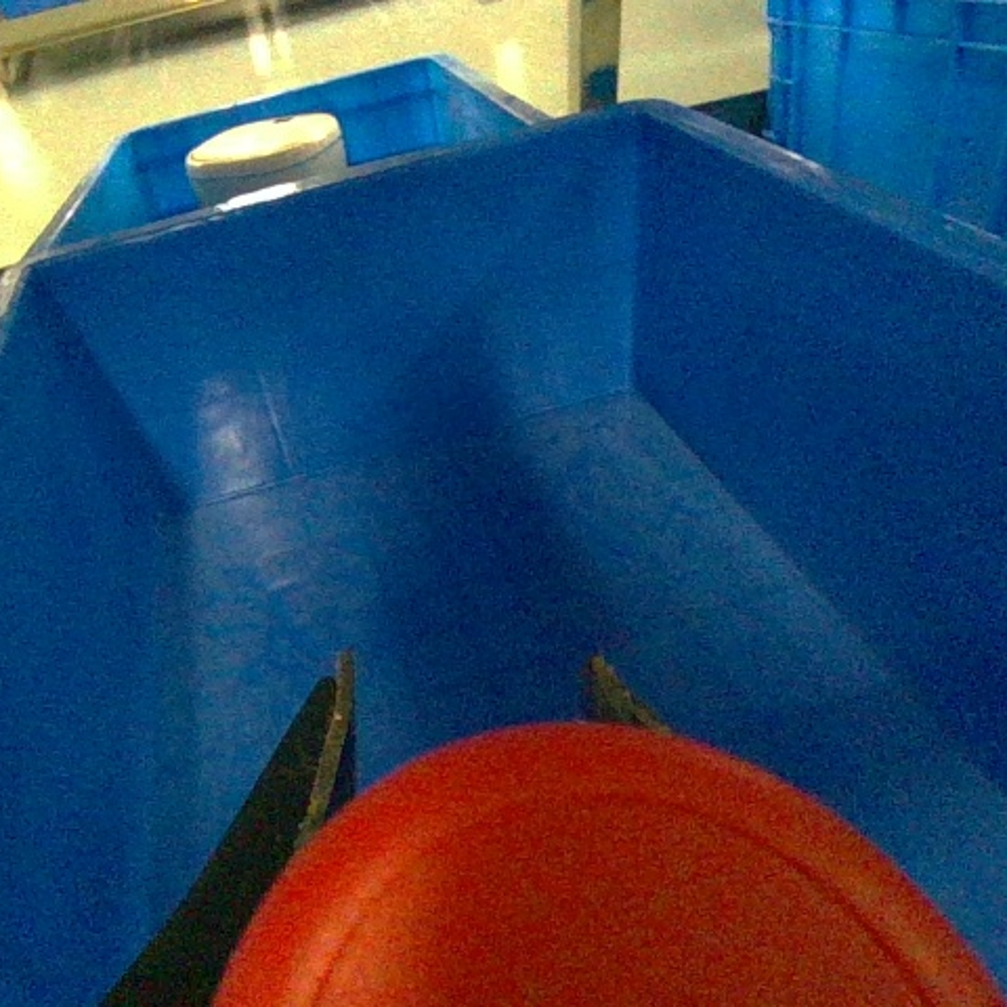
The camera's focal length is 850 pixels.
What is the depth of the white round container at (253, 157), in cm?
75.7
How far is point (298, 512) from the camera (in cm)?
50.7
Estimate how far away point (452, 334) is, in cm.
49.5
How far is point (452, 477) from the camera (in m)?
0.504
